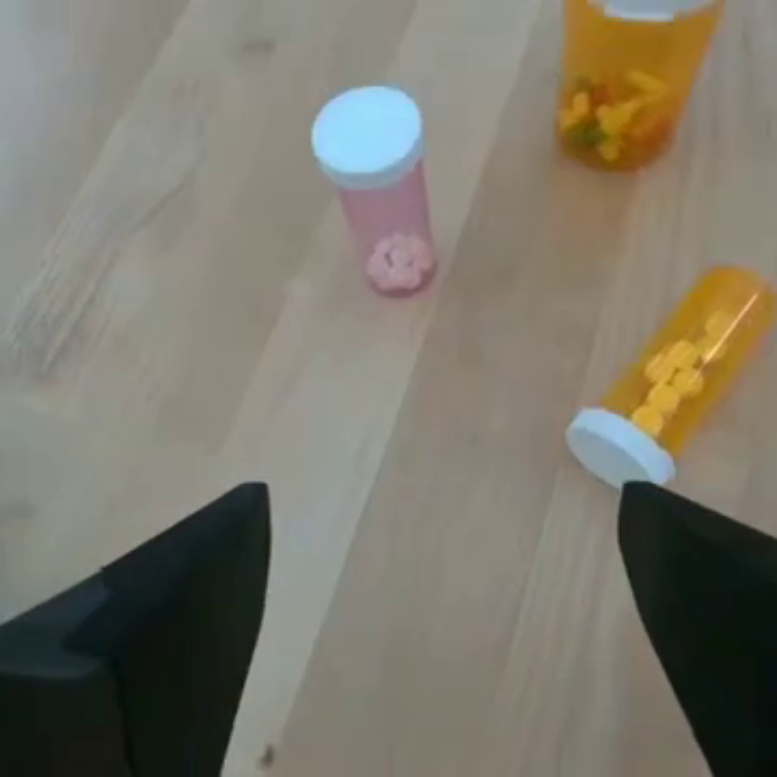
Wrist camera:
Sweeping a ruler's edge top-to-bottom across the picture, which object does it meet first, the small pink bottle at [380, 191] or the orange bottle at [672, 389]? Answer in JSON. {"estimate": "the small pink bottle"}
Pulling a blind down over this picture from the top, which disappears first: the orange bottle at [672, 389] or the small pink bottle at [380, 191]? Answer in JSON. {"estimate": "the small pink bottle"}
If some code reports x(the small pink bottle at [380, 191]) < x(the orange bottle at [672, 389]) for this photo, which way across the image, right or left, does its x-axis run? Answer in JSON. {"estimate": "right"}
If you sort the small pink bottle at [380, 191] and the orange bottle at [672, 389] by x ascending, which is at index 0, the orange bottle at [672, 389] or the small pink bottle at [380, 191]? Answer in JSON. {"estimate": "the small pink bottle"}
